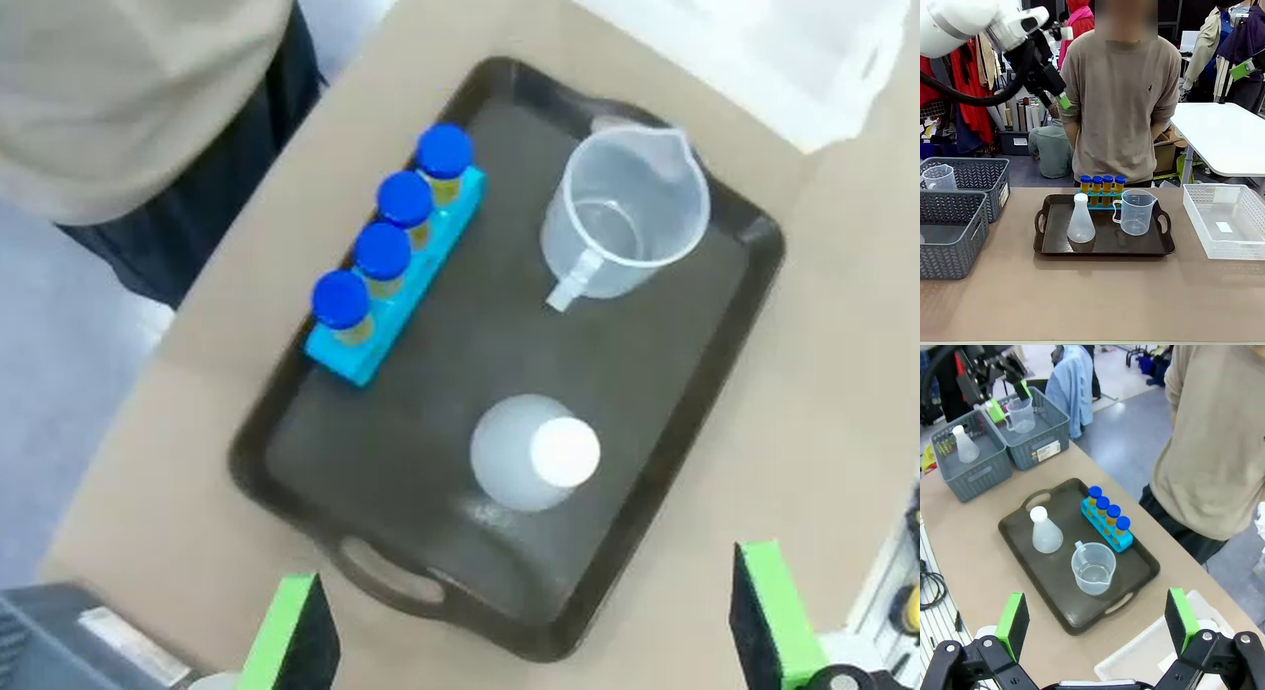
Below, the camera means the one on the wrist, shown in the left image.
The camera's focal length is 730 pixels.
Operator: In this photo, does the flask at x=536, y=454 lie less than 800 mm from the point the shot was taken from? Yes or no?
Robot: Yes.
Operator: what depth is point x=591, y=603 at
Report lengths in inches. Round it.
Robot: 20 in.
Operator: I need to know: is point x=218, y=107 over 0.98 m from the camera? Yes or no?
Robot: No.
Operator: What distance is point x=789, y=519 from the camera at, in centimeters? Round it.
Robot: 54 cm.
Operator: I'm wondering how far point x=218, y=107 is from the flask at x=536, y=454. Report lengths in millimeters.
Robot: 396 mm.
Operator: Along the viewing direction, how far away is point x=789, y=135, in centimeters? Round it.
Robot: 57 cm.
